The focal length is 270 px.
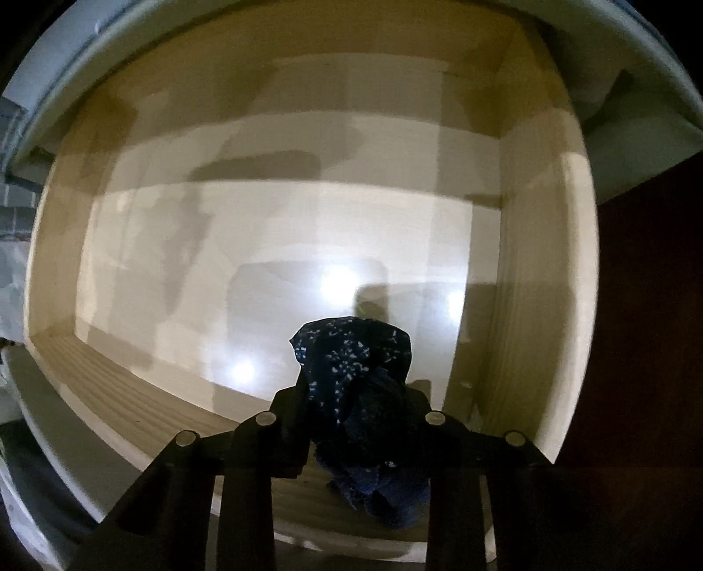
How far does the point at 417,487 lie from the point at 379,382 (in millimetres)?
44

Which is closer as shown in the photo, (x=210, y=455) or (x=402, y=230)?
(x=210, y=455)

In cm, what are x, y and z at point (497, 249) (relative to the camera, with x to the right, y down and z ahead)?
(9.1, -3.0, 14.9)

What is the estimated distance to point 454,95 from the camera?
5.65 inches

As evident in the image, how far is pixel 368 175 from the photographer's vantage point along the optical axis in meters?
0.15

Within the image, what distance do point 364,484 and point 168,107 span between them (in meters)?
0.33

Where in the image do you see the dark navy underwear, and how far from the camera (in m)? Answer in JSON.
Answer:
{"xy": [356, 395], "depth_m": 0.090}

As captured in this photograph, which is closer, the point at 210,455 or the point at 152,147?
the point at 210,455

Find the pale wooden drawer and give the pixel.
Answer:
(545, 308)

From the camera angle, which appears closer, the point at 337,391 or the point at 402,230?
the point at 337,391

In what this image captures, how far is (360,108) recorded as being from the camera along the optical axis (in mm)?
149

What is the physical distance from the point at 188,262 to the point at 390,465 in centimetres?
17.3

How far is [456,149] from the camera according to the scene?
0.480ft

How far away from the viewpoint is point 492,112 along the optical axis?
0.14 metres

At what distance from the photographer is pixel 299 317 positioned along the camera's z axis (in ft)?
0.51

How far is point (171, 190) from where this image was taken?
0.545 feet

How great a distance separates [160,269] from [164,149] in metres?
0.11

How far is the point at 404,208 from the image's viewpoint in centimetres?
15.0

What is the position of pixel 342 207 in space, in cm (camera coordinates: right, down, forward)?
(-0.4, -5.2, 15.2)
